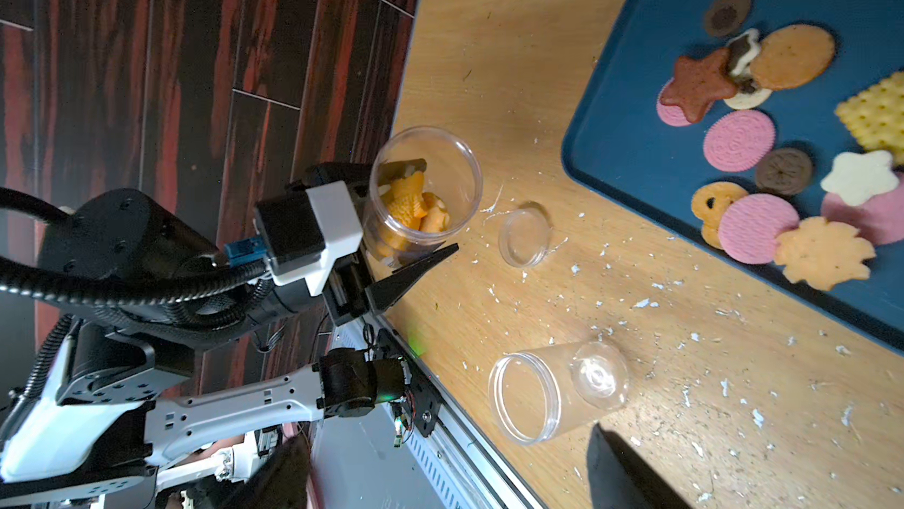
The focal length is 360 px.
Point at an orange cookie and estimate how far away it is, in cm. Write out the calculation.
Location: (795, 56)
Edges: (780, 29), (804, 83)
Size in pixels = √((804 - 780)² + (83 - 29)²) = 59 px
Real size ≈ 4.1 cm
Depth = focal length · real size / size in pixels = 360 · 4.1 / 59 = 25.0 cm
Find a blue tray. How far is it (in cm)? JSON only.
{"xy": [654, 167], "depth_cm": 31.9}
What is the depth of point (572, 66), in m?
0.40
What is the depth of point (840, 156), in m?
0.22
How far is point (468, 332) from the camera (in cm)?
50.4
